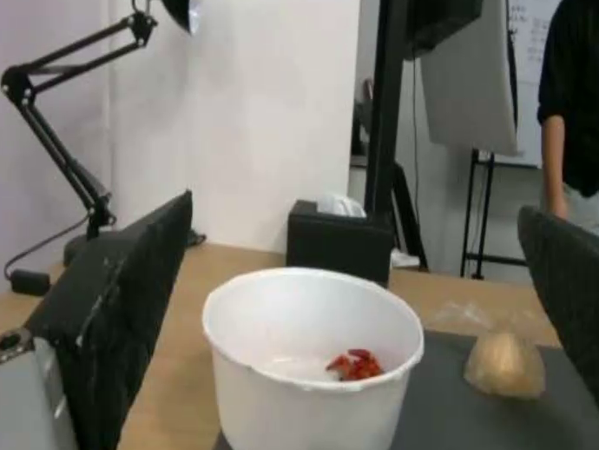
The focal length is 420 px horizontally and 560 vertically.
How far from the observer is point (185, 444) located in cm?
44.5

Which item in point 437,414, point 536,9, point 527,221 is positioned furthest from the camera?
point 536,9

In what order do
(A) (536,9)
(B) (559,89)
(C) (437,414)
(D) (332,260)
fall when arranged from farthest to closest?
1. (A) (536,9)
2. (B) (559,89)
3. (D) (332,260)
4. (C) (437,414)

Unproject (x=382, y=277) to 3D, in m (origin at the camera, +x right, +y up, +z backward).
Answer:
(0.160, -0.074, -0.799)

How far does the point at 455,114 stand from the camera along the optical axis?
6.263ft

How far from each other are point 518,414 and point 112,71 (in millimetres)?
911

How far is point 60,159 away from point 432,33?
78.5cm

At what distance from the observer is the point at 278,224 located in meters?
0.95

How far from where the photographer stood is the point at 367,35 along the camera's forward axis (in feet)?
8.95

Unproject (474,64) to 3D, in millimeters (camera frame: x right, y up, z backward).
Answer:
(747, 514, -1743)

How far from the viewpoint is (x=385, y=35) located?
1032 mm

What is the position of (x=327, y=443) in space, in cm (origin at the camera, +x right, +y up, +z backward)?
(2.6, -14.5, -37.4)

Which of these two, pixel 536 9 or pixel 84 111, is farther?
pixel 536 9

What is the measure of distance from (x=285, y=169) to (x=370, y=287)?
1.438 feet

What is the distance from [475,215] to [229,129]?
7.492ft

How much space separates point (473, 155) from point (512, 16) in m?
0.68

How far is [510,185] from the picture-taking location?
2.71 metres

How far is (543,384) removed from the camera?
20.15 inches

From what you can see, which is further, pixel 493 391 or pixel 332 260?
pixel 332 260

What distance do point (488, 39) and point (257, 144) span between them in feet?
3.97

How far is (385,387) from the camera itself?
1.215 feet

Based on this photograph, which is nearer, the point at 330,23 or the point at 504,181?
the point at 330,23

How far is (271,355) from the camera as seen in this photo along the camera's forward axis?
0.54 metres
